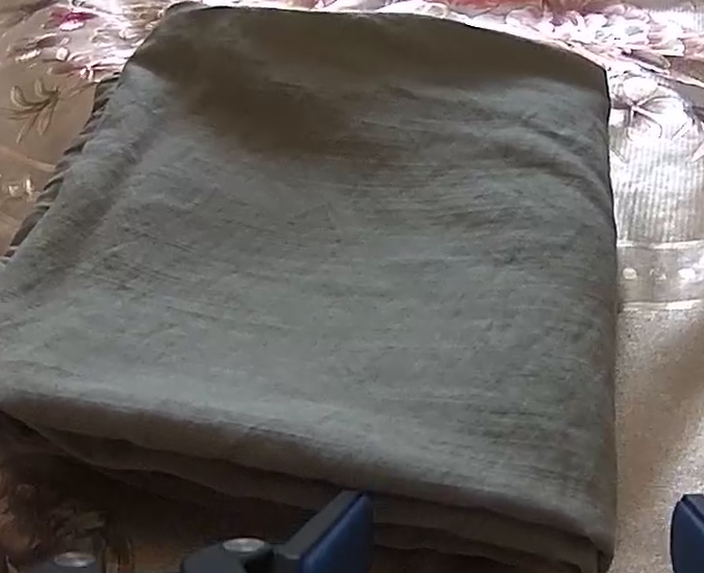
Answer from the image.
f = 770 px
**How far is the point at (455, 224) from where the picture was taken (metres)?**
0.248 m

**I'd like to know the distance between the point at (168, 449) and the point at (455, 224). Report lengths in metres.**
0.120 m

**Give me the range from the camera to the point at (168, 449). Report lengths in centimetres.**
17.5 cm

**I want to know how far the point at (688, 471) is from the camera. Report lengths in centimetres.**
20.0 cm

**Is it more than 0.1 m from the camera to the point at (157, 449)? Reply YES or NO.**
YES

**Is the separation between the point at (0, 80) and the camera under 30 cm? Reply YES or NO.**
NO

